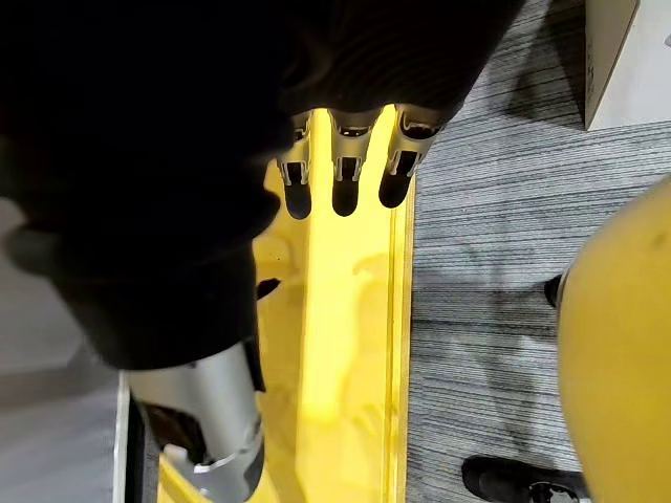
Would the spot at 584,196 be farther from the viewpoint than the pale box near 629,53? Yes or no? Yes.
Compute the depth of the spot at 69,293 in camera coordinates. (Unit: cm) It's 5.5 cm away.
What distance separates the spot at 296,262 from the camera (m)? Approximately 0.485 m.
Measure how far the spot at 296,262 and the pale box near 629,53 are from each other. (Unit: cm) Around 45.1 cm.
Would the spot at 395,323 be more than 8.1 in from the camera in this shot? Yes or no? Yes.
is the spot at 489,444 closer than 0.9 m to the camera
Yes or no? Yes.
